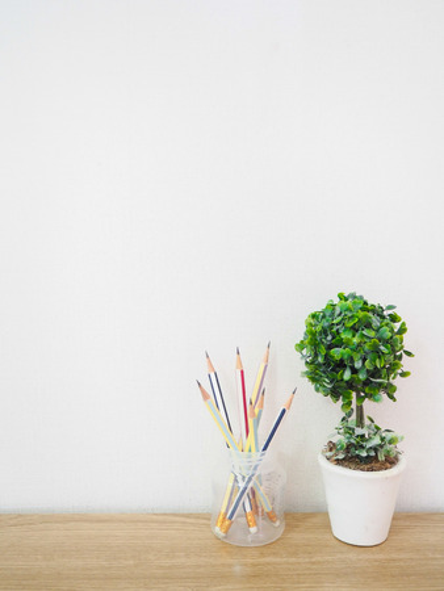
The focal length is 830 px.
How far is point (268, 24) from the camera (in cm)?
93.2
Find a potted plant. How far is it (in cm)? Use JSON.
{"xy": [354, 380], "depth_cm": 85.9}
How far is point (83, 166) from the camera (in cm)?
94.4
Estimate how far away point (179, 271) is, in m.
0.948
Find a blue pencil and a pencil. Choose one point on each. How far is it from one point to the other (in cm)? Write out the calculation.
Blue pencil: at (255, 469), depth ~ 89.8 cm
Pencil: at (230, 444), depth ~ 90.8 cm
Difference in the image plane ~ 3.7 cm
Depth difference = 90.8 - 89.8 = 1.0 cm
Distance = sqrt(difference in the image plane**2 + depth difference**2) = sqrt(3.7**2 + 1.0**2) = 3.8 cm
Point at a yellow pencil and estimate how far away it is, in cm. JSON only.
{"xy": [260, 377], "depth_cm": 91.8}
